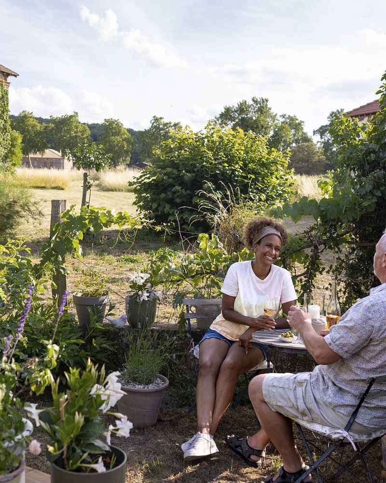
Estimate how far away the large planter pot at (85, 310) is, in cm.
378.3
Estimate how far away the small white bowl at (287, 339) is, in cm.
259.8
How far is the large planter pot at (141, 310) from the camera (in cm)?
378.1
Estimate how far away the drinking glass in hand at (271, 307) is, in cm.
302.0
